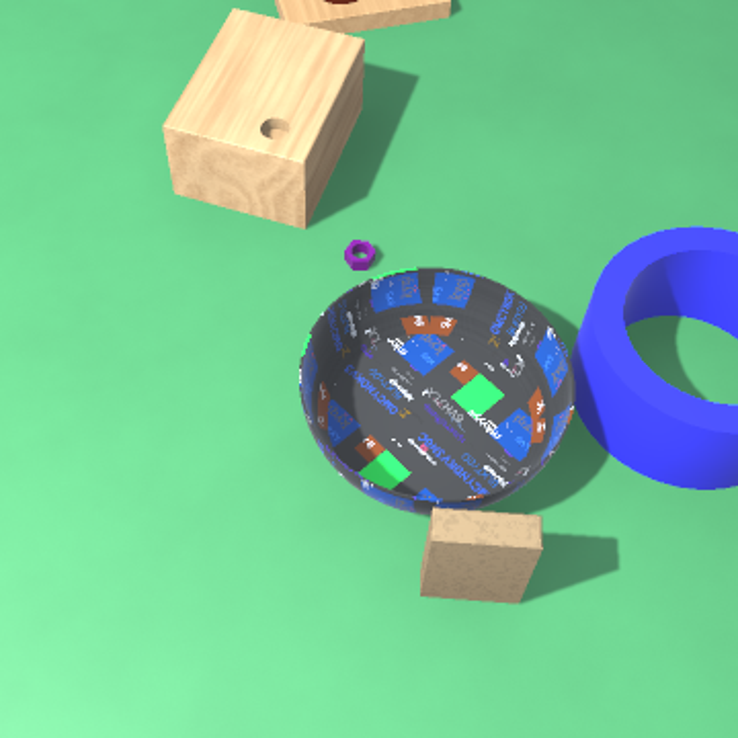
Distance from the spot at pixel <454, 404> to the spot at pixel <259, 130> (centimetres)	15.4
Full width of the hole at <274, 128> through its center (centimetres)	1.4
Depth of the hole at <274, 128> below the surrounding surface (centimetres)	0.7
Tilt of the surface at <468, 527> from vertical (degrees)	90
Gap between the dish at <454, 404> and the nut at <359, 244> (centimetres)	3.5
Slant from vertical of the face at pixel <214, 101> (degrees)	90
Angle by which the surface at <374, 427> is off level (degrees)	0
